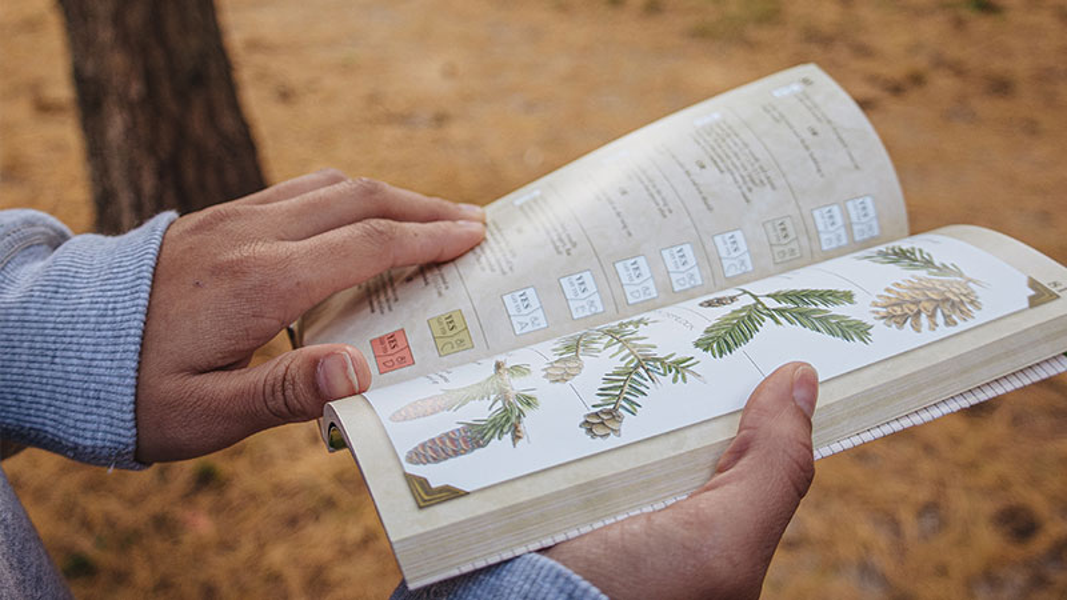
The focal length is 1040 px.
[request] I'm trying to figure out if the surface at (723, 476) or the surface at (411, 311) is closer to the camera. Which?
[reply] The surface at (723, 476) is the nearer one.
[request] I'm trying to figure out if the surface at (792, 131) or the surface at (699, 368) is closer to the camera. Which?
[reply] The surface at (699, 368) is the nearer one.
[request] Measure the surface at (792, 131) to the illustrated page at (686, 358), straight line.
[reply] I'd say 116 mm.
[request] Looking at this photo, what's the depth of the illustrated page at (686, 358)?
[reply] Roughly 304 mm from the viewpoint.
